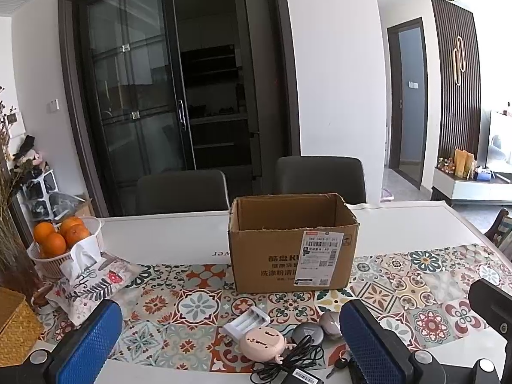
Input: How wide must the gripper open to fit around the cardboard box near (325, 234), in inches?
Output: 9.1 in
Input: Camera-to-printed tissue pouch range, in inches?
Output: 20.9 in
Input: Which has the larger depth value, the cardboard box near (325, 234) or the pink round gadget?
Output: the cardboard box
